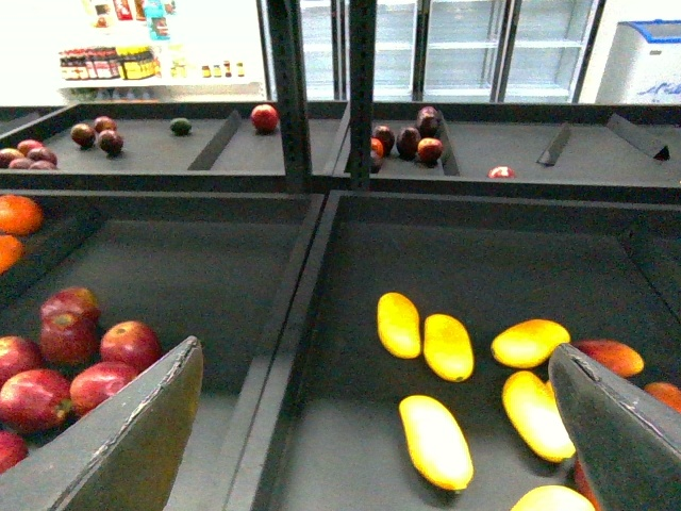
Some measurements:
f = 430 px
Which edge of the photo, left or right, is the apples farther from?
right
If a laser pointer held at the apples put its dot on the mango, in which direction across the image was it shining, left or right?
right
If fog creeps into the image from the bottom edge, which of the apples or the mango is swallowed first?
the mango
